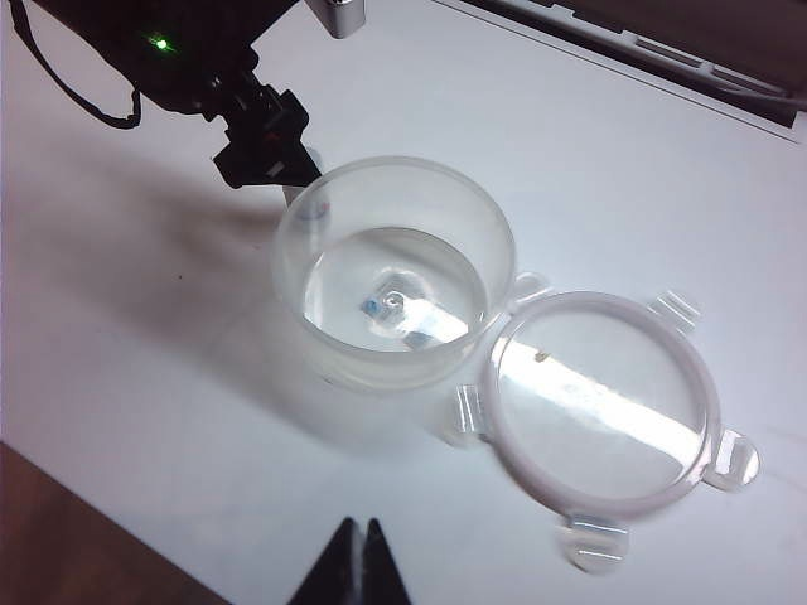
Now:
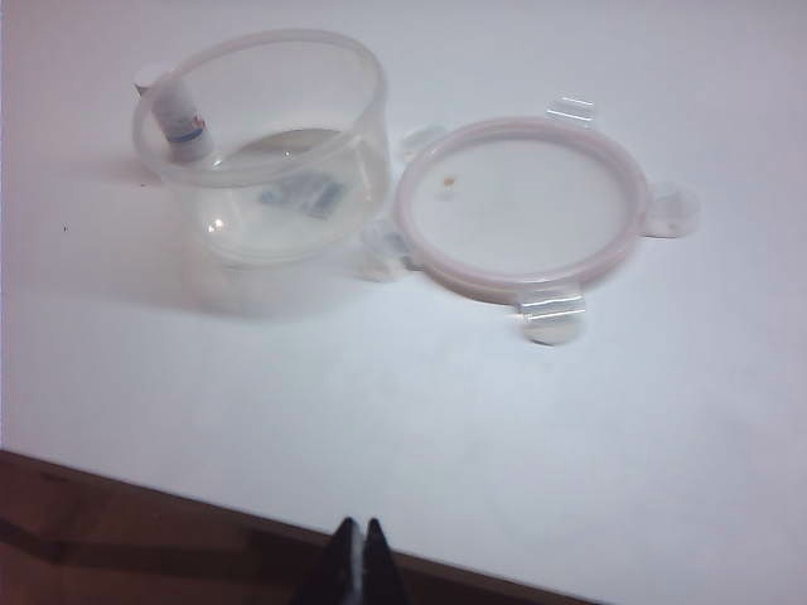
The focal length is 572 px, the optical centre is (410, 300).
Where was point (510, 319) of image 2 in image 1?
[557, 531]
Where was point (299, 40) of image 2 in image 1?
[442, 173]
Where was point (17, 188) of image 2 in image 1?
[136, 205]
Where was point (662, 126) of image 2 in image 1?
[756, 353]
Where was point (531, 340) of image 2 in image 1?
[570, 561]
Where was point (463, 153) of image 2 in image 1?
[561, 319]
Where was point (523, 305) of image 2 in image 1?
[574, 522]
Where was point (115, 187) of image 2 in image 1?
[230, 239]
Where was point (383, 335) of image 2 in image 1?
[443, 508]
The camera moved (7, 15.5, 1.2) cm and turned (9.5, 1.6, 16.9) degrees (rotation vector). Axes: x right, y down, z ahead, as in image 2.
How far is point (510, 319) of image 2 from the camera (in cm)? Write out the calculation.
Same point in image 1: (557, 531)
Lens distortion: small
Corrected for the turn = (557, 531) rotated by (-9.5, -1.6, -16.9) degrees = (630, 590)
Shift in y = 590 − 319 = 271 px
Pixels from centre = 590 − 300 = 290 px
Depth = (focal length × move down − pixels from centre × move ahead) ÷ shift = (572 × 15.5 − 290 × 1.2) ÷ 271 = (8866 − 348) ÷ 271 = 8518 ÷ 271 = 31.4 cm
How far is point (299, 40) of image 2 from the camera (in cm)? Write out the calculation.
Same point in image 1: (442, 173)
Lens distortion: small
Corrected for the turn = (442, 173) rotated by (-9.5, -1.6, -16.9) degrees = (402, 267)
Shift in y = 267 − 40 = 227 px
Pixels from centre = 267 − 300 = -33 px
Depth = (focal length × move down − pixels from centre × move ahead) ÷ shift = (572 × 15.5 − (-33) × 1.2) ÷ 227 = (8866 − (-39.6)) ÷ 227 = 8905.6 ÷ 227 = 39.2 cm
